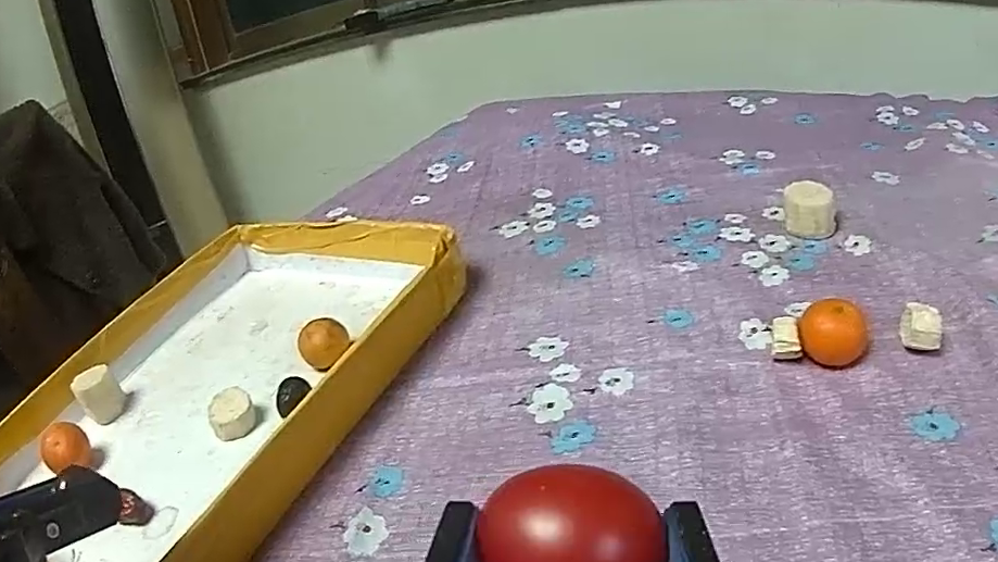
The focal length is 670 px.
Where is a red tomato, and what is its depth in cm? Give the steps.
Pixel: (571, 542)
Edge pixels: (477, 547), (666, 547)
Span in the image = 666 - 477 = 189 px
Physical span: about 2.9 cm
Distance from the camera = focal length * physical span / span in the image = 670 * 2.9 / 189 = 10.3 cm
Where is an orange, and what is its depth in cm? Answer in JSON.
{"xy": [831, 332], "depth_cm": 29.5}
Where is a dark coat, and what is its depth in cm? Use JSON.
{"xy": [83, 253], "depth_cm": 91.2}
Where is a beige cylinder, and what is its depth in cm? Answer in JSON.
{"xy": [812, 214], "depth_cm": 40.5}
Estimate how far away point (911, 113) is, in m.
0.58
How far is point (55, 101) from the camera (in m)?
1.47
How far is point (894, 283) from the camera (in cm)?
35.6
